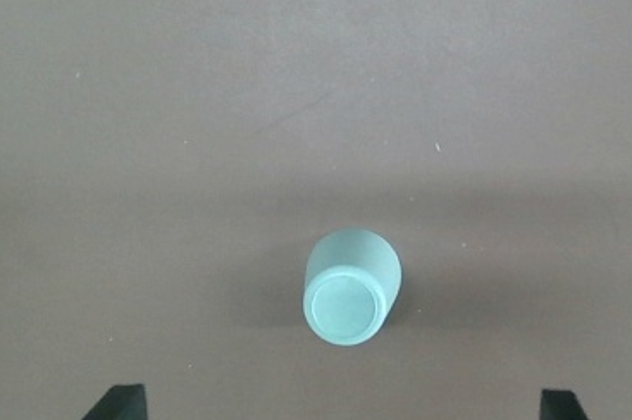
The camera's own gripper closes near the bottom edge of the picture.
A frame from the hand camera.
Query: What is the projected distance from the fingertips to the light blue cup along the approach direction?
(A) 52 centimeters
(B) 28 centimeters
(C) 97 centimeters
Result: B
